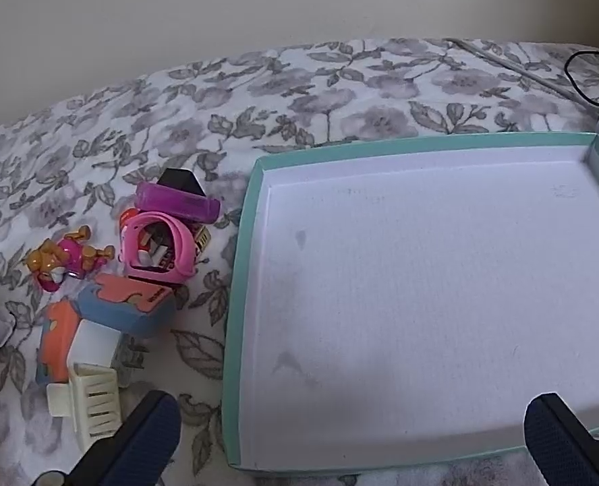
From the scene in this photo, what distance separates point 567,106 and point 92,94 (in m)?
0.679

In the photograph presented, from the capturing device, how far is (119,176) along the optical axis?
40.9 centimetres

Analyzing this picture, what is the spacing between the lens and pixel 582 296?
22.3 cm

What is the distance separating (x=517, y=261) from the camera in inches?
9.89

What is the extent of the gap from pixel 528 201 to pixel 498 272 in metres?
0.075

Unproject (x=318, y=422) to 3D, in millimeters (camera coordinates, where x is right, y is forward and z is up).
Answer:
(9, 214, -99)

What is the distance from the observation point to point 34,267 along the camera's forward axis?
0.989ft

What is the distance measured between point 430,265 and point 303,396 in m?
0.118

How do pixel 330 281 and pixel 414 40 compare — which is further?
pixel 414 40

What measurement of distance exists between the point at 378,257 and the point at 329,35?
15.86 inches

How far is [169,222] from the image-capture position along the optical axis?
277 millimetres

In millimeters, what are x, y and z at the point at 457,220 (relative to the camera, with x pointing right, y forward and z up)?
(113, 283, 17)

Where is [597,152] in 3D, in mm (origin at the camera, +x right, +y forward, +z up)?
(249, 281, 83)

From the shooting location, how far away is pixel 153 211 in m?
0.282

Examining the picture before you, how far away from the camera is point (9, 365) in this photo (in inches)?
11.24

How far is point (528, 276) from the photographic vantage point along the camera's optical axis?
242 mm

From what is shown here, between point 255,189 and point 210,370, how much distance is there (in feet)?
0.444

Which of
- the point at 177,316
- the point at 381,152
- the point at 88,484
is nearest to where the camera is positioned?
the point at 88,484

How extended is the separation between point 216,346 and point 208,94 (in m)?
0.339

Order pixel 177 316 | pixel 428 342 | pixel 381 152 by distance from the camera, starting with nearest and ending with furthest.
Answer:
1. pixel 428 342
2. pixel 177 316
3. pixel 381 152

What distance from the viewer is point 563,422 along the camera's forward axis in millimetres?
77

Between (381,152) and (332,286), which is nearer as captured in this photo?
(332,286)

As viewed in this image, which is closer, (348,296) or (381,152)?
(348,296)
